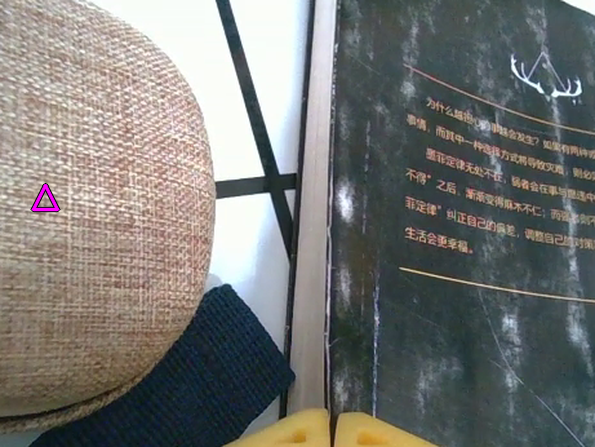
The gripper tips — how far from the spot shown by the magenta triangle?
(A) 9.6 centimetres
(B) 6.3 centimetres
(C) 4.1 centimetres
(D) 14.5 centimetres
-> B
